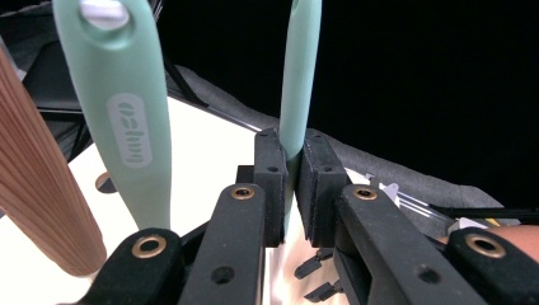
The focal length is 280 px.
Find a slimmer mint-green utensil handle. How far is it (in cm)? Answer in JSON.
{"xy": [111, 50], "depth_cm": 4.9}
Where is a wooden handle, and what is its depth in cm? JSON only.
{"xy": [43, 205], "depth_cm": 7.7}
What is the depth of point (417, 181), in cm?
150.5
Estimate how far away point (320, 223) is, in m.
0.088
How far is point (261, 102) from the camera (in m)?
1.556
